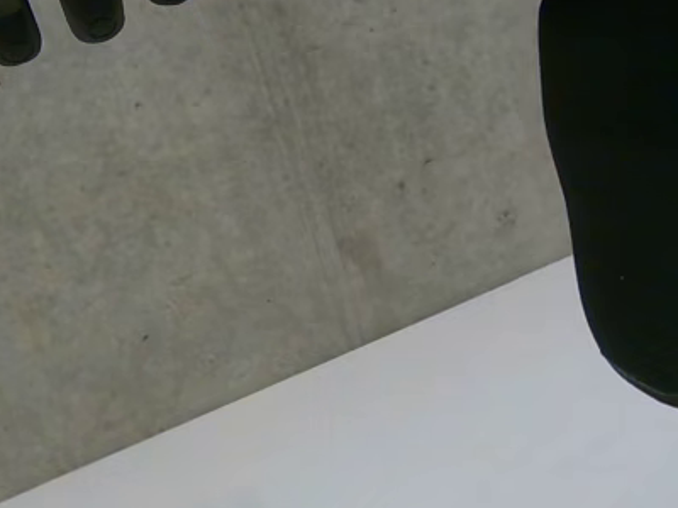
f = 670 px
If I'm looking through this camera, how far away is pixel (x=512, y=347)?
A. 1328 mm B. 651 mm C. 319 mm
B
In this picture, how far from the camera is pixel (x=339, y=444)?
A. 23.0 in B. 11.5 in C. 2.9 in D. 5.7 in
A
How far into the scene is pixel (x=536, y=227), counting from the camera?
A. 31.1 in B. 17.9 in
A
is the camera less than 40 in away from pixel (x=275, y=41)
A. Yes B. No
A
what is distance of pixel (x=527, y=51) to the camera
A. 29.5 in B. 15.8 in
A
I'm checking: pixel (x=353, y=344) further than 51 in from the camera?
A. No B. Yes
A
